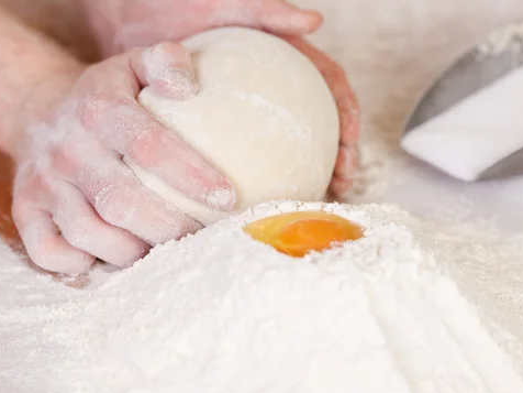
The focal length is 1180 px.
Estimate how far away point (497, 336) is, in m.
0.59
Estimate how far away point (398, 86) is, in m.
0.94
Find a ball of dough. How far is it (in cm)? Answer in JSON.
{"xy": [252, 120], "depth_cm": 66.5}
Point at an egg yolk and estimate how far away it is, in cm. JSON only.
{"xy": [303, 231], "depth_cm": 60.5}
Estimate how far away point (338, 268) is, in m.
0.58
